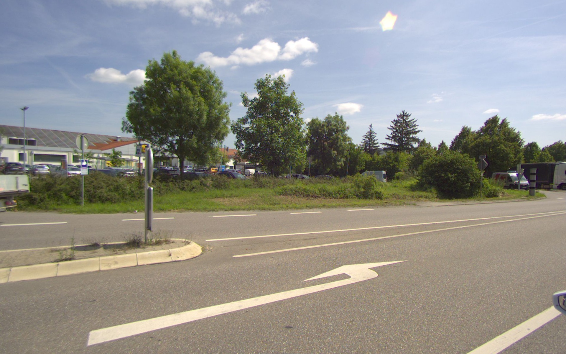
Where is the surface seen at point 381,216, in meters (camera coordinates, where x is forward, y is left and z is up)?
(10.92, -3.60, -1.34)

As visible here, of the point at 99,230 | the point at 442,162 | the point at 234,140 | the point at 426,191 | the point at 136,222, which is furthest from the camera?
the point at 442,162

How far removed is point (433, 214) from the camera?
1159 centimetres

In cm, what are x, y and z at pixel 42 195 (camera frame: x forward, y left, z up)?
(1156, 968, -61)

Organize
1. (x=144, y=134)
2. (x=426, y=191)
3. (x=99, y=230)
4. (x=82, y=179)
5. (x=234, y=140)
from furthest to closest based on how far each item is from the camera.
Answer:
(x=426, y=191), (x=234, y=140), (x=144, y=134), (x=82, y=179), (x=99, y=230)

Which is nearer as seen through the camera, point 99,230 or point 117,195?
point 99,230

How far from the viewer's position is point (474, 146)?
39.3 metres

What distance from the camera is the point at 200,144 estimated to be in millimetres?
16709

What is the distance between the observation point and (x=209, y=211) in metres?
11.6

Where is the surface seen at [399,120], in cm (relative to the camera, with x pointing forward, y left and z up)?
(7371, -2902, 1431)

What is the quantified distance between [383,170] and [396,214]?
45.2m

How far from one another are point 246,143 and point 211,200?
10265 mm

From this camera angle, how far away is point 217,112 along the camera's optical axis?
1702cm

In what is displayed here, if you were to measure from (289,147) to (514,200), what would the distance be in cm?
1638

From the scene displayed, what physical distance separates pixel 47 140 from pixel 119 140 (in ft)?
42.4

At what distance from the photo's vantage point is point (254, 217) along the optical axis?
10344 millimetres

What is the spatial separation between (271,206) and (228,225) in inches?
200

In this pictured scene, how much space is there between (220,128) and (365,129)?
2669 inches

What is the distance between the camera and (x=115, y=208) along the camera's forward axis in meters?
11.3

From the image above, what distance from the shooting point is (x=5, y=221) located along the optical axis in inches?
328

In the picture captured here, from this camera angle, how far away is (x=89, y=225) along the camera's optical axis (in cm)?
801

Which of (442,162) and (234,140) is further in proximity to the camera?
(442,162)
